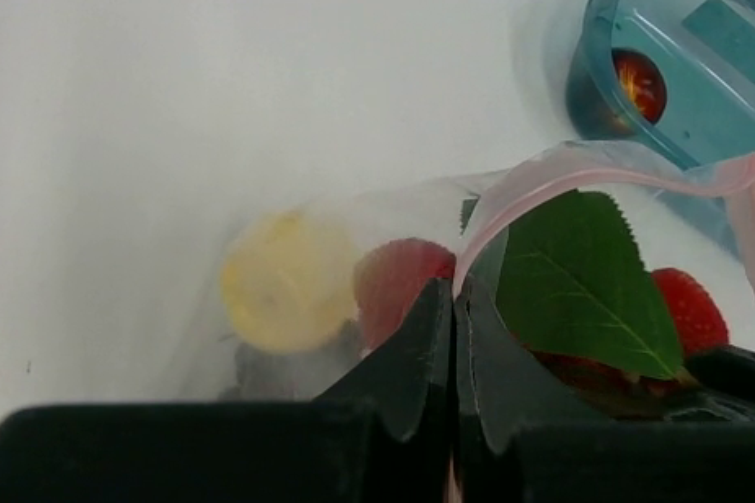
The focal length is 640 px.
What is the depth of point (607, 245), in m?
0.159
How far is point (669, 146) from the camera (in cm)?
52.3
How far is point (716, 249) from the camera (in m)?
0.636
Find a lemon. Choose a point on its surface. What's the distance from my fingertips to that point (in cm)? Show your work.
Where the fingertips would meet: pixel (454, 295), depth ≈ 14.9 cm
Lemon: pixel (287, 298), depth ≈ 31.9 cm
Forward = object depth - fingertip depth = 31.9 - 14.9 = 17.0 cm
Right of the fingertips ≈ -8.2 cm
Down from the fingertips ≈ 2.3 cm
Straight-line distance = sqrt(forward^2 + right^2 + down^2) = sqrt(17.0^2 + (-8.2)^2 + 2.3^2) = 19.0 cm
